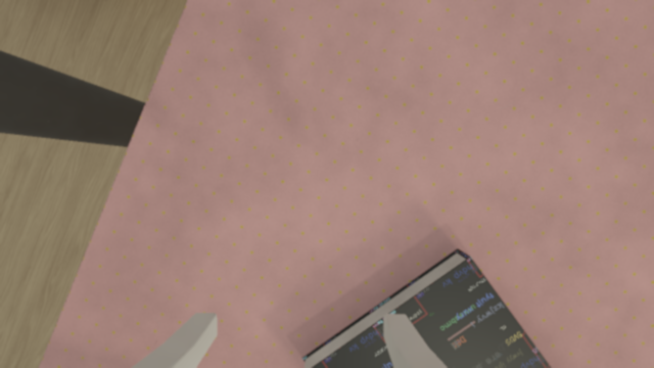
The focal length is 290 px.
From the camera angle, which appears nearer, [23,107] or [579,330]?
[579,330]

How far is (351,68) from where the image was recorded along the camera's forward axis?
0.185 meters

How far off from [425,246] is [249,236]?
0.384 ft

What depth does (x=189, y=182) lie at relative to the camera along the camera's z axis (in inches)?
7.54

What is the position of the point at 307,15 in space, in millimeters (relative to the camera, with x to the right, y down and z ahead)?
(-13, -108, 184)

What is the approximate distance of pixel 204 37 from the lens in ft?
0.613

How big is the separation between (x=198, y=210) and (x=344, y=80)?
128 millimetres

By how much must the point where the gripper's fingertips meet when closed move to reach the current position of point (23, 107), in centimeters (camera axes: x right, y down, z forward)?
(-31.7, -13.6, 20.0)

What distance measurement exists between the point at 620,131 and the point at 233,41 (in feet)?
0.838

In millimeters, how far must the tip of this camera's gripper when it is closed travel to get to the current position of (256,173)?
107

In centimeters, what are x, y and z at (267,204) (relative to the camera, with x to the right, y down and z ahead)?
(-4.0, 1.4, 19.1)

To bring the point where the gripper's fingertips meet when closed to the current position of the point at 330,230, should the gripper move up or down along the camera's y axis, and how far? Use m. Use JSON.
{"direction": "up", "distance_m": 0.023}

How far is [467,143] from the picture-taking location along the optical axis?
18.6 centimetres

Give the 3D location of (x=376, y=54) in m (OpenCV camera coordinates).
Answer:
(0.032, -0.083, 0.185)

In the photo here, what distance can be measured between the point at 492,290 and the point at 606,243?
3.45 inches

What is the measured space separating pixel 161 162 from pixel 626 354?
0.333m

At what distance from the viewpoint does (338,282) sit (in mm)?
192

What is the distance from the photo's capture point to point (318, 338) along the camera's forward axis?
19.4cm

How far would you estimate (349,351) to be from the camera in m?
0.175

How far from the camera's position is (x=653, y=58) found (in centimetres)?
18.0

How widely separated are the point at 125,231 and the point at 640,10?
361 millimetres

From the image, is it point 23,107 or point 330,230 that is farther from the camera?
point 23,107

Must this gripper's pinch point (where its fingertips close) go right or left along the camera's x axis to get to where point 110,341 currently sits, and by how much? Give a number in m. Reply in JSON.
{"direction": "left", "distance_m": 0.140}

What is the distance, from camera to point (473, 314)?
17.2 centimetres
